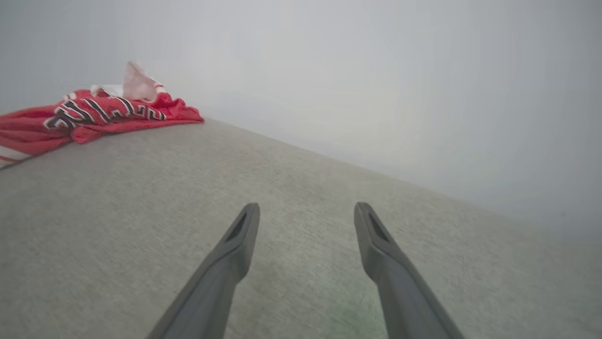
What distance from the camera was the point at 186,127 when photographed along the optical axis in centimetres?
35.7

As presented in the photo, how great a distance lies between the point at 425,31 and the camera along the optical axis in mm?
328

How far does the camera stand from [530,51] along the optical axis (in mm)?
287

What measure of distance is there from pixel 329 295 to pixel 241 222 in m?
0.098

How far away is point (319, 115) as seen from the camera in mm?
457

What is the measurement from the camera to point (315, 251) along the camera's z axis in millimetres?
183

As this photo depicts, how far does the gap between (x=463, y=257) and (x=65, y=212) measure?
34.5 cm

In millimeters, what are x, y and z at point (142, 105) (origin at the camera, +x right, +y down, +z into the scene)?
(-229, -92, 334)

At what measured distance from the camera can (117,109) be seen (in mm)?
308

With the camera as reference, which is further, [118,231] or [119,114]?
[119,114]

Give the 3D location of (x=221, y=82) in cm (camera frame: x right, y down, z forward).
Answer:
(-17.7, -19.5, 52.6)

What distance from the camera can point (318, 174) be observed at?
0.278 metres

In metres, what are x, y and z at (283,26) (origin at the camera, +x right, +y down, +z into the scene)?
(-0.029, -0.256, 0.416)

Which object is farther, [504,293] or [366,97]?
[366,97]

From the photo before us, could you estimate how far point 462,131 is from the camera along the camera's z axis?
362 mm

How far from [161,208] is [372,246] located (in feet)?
0.643

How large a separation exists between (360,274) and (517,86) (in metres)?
0.348

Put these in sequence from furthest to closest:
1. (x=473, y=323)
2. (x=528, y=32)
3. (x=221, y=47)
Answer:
(x=221, y=47), (x=528, y=32), (x=473, y=323)

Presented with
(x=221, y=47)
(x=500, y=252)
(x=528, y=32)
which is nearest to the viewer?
(x=500, y=252)

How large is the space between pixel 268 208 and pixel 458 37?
0.347m

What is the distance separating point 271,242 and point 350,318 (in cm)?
7.7

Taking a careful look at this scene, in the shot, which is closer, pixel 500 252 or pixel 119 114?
pixel 500 252

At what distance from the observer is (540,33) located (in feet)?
0.903
